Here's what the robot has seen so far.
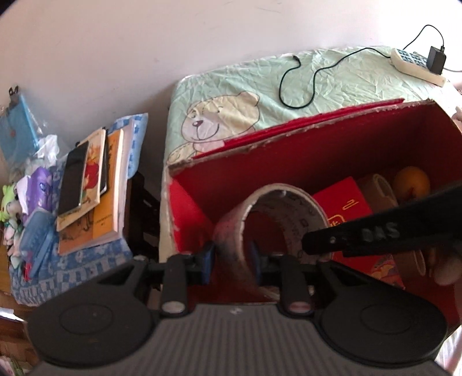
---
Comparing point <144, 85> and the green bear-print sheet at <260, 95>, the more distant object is point <144, 85>.
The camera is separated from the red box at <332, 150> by 18.9 cm.
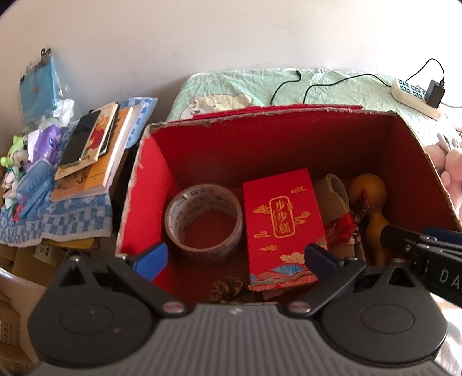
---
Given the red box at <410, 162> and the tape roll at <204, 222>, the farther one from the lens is the tape roll.
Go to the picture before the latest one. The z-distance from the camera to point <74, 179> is 34.1 cm.
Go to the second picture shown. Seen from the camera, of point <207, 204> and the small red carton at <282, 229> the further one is point <207, 204>.
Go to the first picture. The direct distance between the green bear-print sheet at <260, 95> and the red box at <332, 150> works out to 24.4 cm.
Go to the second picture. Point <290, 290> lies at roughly 21.5 cm from the camera.
